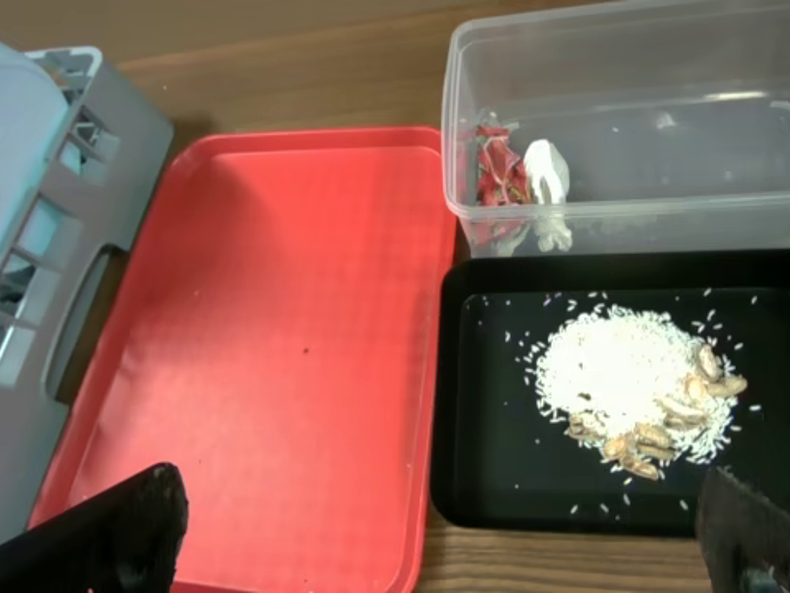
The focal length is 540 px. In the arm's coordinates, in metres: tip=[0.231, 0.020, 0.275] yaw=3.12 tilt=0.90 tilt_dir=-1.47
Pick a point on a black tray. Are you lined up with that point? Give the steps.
Black tray: at (514, 471)
Spot straight below the gripper: (504, 541)
Error right in the picture: about 0.008 m
Error up in the picture: about 0.043 m
Picture right, in the arm's axes = (cos(yaw), sin(yaw)) = (cos(3.12), sin(3.12)) = (-1.000, 0.022)
Picture up, in the arm's axes = (-sin(yaw), cos(yaw)) = (-0.022, -1.000)
Move = error right * picture right + error up * picture up = 0.008 * (-1.000, 0.022) + 0.043 * (-0.022, -1.000) = (-0.009, -0.043) m
New position = tip + move = (0.231, 0.020) + (-0.009, -0.043) = (0.222, -0.023) m
Distance to move = sqrt((-0.009)^2 + (-0.043)^2) = 0.044 m
Lined up (within 0.02 m)? 0.044 >= 0.02, so no
